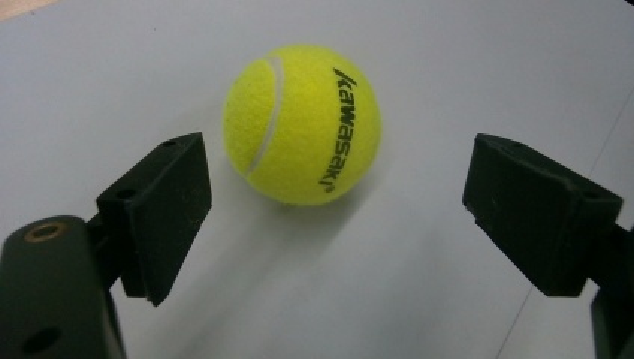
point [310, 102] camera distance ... 11 cm
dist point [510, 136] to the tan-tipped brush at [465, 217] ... no tan-tipped brush in this image
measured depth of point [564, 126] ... 22 cm
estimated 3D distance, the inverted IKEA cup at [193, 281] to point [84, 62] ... no inverted IKEA cup visible
